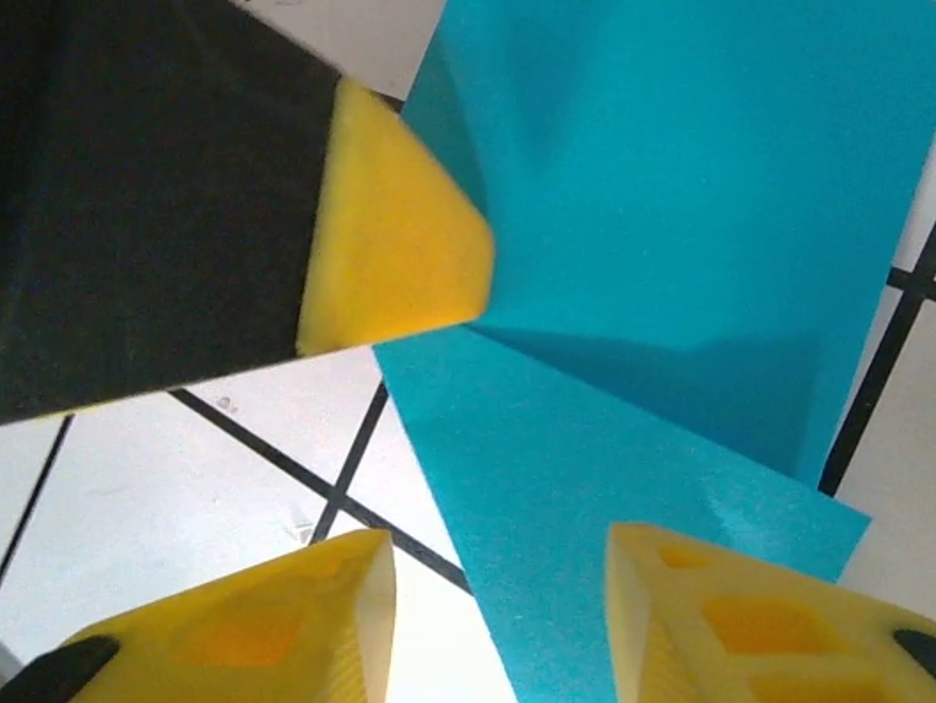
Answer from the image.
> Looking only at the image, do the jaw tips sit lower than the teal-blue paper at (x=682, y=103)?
Yes
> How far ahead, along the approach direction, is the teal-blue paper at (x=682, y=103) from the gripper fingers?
8.6 centimeters
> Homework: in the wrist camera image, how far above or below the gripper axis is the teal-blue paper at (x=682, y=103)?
Up 4.5 centimeters
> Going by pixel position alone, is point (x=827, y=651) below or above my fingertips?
Below
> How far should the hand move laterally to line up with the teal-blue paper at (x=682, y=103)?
Right 4.1 centimeters
